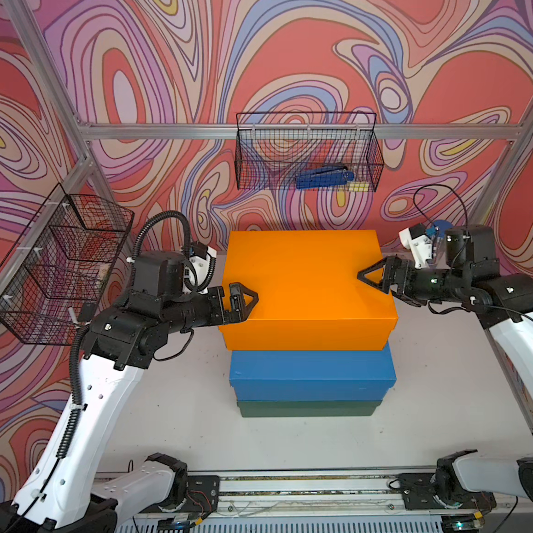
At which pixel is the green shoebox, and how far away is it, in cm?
(264, 408), 79.6 cm
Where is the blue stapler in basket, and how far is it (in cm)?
(341, 176), 87.9 cm
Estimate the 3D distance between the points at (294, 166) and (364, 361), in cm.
62.4
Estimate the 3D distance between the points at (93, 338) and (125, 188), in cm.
78.4
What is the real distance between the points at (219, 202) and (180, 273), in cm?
67.6
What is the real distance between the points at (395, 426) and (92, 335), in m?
0.73
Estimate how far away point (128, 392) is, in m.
0.43
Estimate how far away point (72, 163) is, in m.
0.90
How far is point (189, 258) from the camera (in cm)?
57.0
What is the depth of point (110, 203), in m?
0.85
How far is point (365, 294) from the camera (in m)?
0.65
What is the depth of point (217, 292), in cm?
55.3
